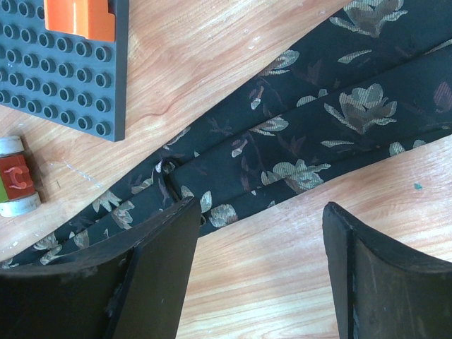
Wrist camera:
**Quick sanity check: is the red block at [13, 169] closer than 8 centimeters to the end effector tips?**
no

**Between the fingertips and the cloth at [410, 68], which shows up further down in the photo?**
In the photo, the fingertips appear further down.

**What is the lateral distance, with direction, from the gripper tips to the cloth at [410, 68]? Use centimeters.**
That's 6.8 centimeters right.

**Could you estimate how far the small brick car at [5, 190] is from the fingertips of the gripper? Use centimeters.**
I estimate 21.0 centimeters.

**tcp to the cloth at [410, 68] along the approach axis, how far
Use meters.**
Approximately 0.039 meters.

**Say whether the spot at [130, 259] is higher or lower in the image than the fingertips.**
In the image, the spot at [130, 259] appears lower than the fingertips.

